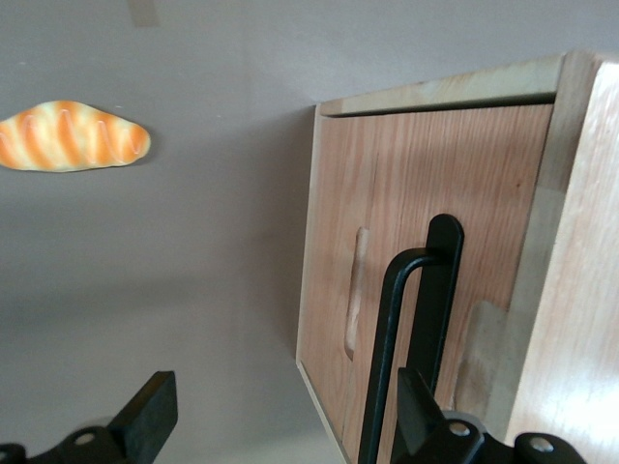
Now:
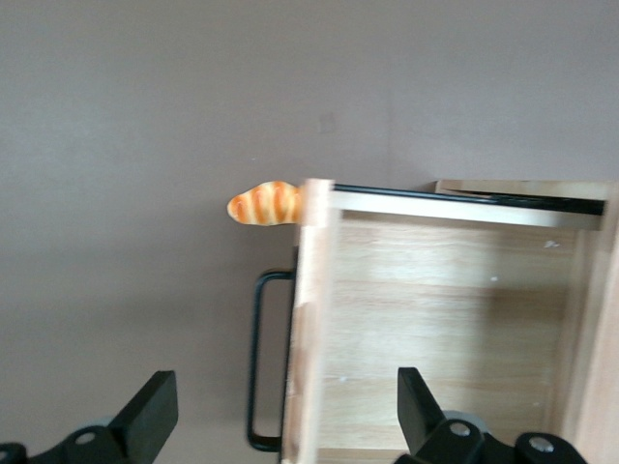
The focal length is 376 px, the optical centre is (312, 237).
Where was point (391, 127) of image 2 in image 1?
[246, 22]
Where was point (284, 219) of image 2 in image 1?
[85, 162]
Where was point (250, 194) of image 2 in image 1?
[15, 121]
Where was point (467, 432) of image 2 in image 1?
on the gripper
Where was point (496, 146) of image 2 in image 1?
[390, 59]
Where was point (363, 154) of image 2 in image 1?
[207, 62]
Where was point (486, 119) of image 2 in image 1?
[376, 19]
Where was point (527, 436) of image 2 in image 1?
on the gripper
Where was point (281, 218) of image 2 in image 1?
[78, 160]
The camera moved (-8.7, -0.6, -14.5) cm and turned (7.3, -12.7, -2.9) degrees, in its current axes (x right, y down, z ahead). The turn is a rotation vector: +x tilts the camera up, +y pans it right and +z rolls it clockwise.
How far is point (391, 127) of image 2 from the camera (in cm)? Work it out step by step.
In image 1: (246, 22)
Lens distortion: small
Without the rotation = (246, 22) rotated by (-7.3, 12.7, 2.9) degrees = (341, 83)
Disparity in x = 341 - 391 = -50 px
Pixels from centre = 341 - 312 = 29 px
Depth = (focal length · move right - pixels from centre · move ahead) / disparity = (376 · (-8.7) - 29 · (-14.5)) / (-50) = (-3271.2 - (-420.5)) / (-50) = -2850.7 / (-50) = 57.0 cm
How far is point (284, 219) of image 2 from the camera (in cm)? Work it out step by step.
In image 1: (85, 162)
Lens distortion: small
Without the rotation = (85, 162) rotated by (-7.3, 12.7, 2.9) degrees = (192, 208)
Disparity in x = 192 - 284 = -92 px
Pixels from centre = 192 - 312 = -120 px
Depth = (focal length · move right - pixels from centre · move ahead) / disparity = (376 · (-8.7) - (-120) · (-14.5)) / (-92) = (-3271.2 - 1740) / (-92) = -5011.2 / (-92) = 54.5 cm
